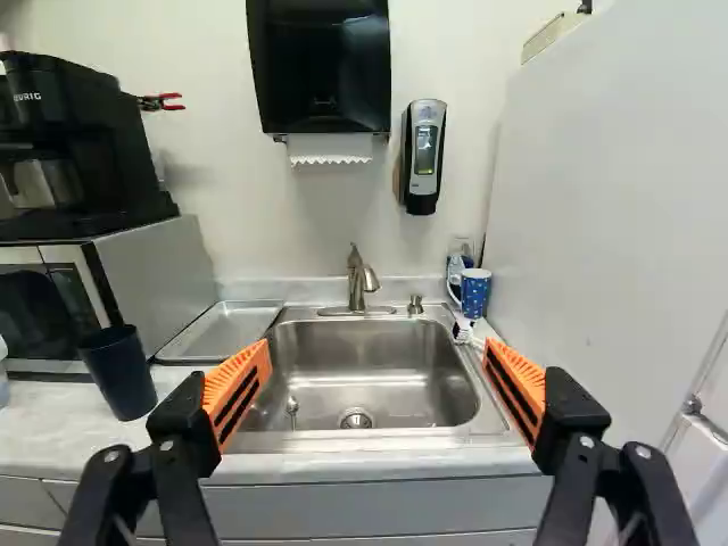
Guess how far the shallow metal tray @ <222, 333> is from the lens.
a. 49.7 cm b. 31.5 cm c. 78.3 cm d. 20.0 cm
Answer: c
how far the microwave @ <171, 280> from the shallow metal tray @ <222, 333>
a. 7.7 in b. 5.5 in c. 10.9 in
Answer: a
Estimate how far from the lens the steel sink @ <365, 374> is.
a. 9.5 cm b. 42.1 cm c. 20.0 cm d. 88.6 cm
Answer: d
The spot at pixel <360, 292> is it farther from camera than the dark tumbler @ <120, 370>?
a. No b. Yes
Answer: b
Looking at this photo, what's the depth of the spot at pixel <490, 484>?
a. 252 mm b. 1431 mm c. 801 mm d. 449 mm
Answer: d
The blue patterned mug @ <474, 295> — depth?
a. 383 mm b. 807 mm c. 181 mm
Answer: b
